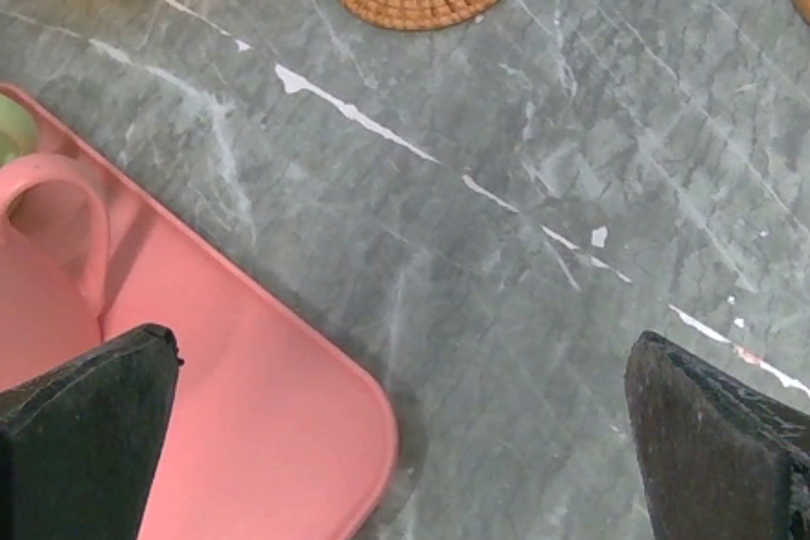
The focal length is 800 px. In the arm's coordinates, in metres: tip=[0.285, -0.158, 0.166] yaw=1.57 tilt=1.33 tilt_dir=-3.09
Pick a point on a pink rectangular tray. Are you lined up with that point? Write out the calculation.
Pink rectangular tray: pixel (282, 441)
Where the gripper would land if it went straight down: (514, 473)
Gap right in the picture ≈ -0.088 m
Gap up in the picture ≈ 0.014 m
Picture right, in the arm's axes = (cos(yaw), sin(yaw)) = (cos(1.57), sin(1.57)) = (0.001, 1.000)
Picture up, in the arm's axes = (-sin(yaw), cos(yaw)) = (-1.000, 0.001)
Move = gap right · picture right + gap up · picture up = -0.088 · (0.001, 1.000) + 0.014 · (-1.000, 0.001) = (-0.014, -0.088) m
New position = tip + move = (0.285, -0.158) + (-0.014, -0.088) = (0.271, -0.246) m
Distance to move = √((-0.014)² + (-0.088)²) = 0.089 m
Lined up (within 0.02 m)? 0.089 ≥ 0.02, so no
